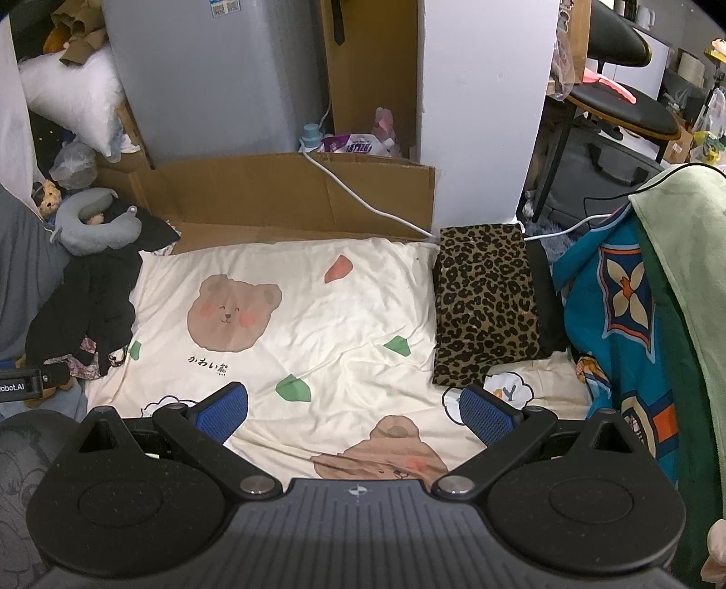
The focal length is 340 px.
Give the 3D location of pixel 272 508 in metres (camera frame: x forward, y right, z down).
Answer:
(0.050, -0.015, 0.034)

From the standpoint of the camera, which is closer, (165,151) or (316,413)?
(316,413)

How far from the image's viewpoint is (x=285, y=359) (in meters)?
0.630

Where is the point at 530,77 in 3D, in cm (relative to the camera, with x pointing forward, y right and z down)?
(44.0, 30.1, -41.7)

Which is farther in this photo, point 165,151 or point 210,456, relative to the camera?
point 165,151

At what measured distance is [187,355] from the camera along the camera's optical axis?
2.100ft

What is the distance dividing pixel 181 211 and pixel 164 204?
0.063 metres

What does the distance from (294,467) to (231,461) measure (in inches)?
19.50

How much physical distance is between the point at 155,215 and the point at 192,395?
649 millimetres

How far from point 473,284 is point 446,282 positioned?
2.04 inches

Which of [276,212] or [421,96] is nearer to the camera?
[421,96]

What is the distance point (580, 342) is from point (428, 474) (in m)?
0.383

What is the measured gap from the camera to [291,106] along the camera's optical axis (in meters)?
0.699

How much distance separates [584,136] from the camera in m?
0.643

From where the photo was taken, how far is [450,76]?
0.475 meters

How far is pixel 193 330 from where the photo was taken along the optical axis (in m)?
0.673

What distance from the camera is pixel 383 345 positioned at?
2.088ft

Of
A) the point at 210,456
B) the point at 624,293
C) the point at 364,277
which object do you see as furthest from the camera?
the point at 364,277

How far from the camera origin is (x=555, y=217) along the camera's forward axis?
2.698 ft

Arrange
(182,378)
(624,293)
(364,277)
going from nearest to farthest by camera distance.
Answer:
1. (624,293)
2. (182,378)
3. (364,277)

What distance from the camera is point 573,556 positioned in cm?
3.3

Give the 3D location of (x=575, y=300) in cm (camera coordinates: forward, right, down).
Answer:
(56.3, 41.5, -2.1)

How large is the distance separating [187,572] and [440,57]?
650mm
